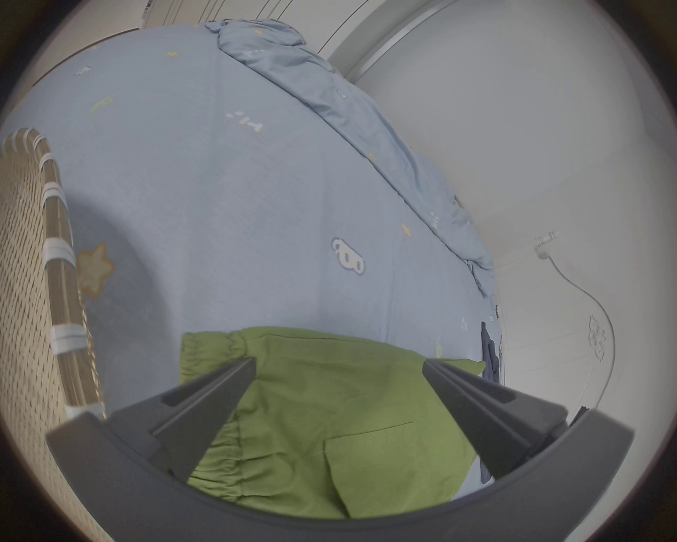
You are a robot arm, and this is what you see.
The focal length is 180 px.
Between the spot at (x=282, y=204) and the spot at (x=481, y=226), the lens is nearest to the spot at (x=282, y=204).
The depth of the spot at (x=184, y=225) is eleven centimetres.
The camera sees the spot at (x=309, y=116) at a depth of twenty-eight centimetres.
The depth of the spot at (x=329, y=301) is seventeen centimetres.
